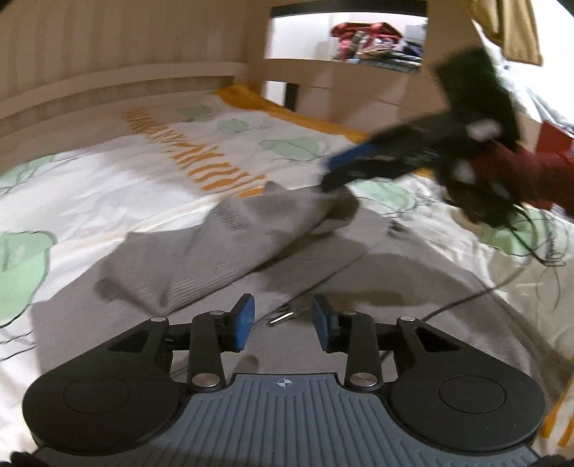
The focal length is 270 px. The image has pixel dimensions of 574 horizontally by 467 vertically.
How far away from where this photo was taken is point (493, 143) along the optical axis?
5.71 inches

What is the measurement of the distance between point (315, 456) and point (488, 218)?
21.0 centimetres

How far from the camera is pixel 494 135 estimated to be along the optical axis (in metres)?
0.141

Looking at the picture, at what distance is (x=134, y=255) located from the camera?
246 millimetres

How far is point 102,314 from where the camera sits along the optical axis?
186 mm

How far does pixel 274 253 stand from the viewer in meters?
0.253

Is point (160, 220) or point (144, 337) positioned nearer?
point (144, 337)

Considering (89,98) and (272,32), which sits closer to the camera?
(89,98)

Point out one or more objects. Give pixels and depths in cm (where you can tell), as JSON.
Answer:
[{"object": "thin dark cable", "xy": [452, 305]}, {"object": "bed", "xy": [90, 187], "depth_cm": 40.2}]

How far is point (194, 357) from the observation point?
7.1cm

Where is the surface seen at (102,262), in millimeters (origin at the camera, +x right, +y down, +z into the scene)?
(-195, 21, 240)

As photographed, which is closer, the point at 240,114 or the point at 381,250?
the point at 381,250

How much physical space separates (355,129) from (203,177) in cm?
62.8

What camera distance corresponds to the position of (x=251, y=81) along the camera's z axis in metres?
1.137

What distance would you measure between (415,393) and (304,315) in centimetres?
16.7

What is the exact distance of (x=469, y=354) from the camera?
0.063 m

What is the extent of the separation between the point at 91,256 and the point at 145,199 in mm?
149

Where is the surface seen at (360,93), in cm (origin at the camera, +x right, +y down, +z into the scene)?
(25.4, -51.4, 80.6)
